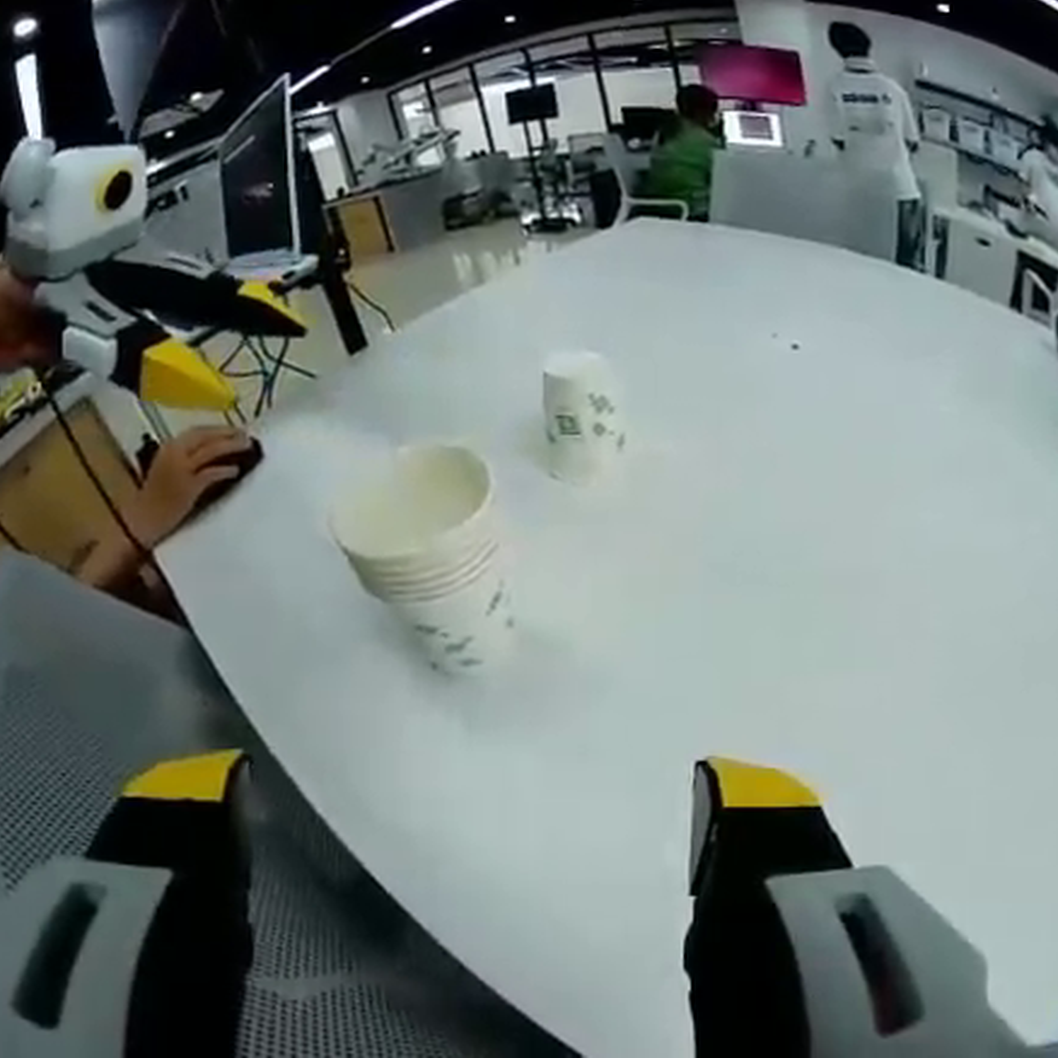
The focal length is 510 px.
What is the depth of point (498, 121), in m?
4.153
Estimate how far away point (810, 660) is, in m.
0.223
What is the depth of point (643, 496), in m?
0.344
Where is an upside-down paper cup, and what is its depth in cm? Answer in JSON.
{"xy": [580, 414], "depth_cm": 33.4}
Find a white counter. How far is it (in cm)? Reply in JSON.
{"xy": [902, 501], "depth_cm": 27.6}
